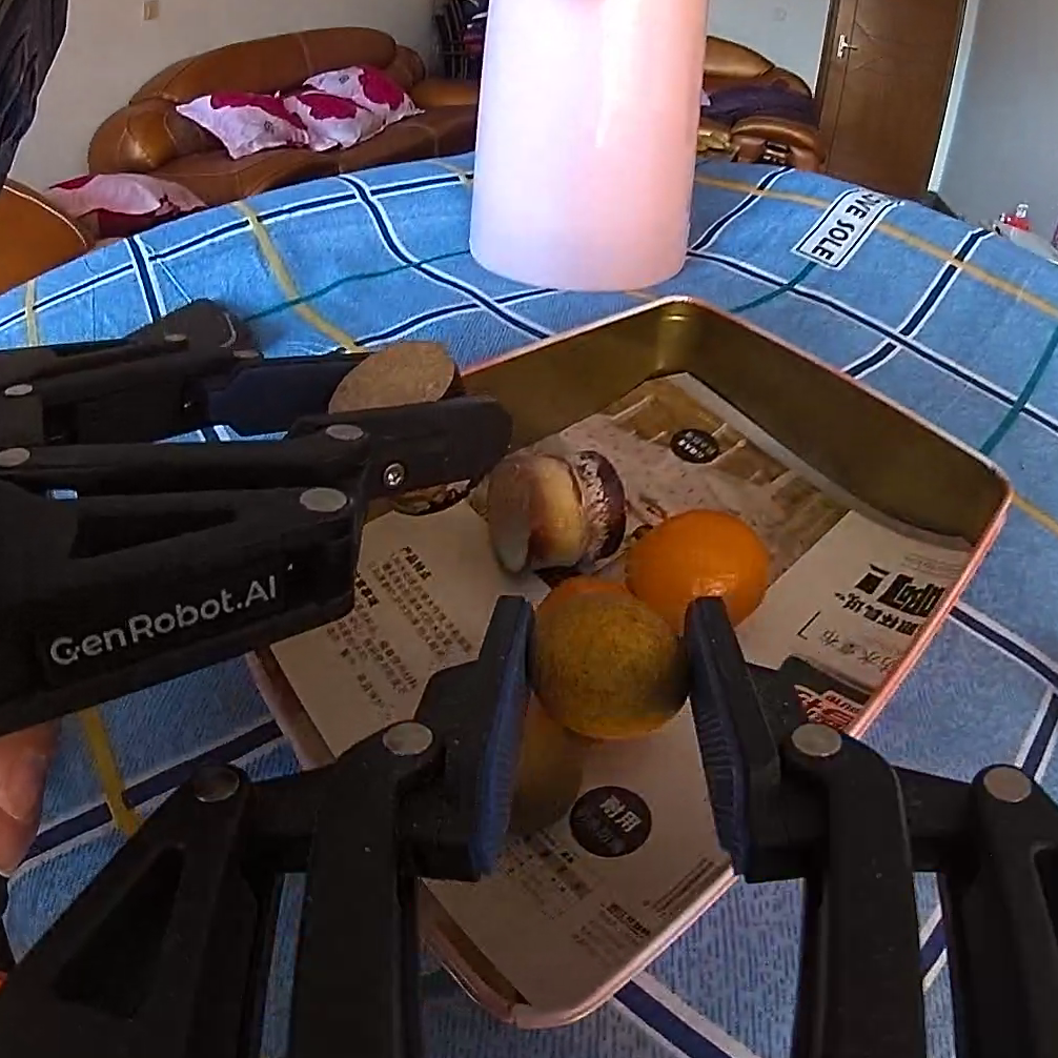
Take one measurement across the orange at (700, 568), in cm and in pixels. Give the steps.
True span ≈ 3.4 cm
Endpoints: (657, 525), (747, 615)
Apparent span = √((747 - 657)² + (615 - 525)²) = 127 px
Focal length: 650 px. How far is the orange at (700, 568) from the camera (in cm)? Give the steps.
Depth = focal length × true span / apparent span = 650 × 3.4 / 127 = 17.4 cm
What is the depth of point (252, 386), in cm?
13.9
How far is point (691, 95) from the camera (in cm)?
32.0
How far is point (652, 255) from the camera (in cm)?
36.2
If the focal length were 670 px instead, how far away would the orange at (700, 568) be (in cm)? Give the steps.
Depth = focal length × true span / apparent span = 670 × 3.4 / 127 = 17.9 cm
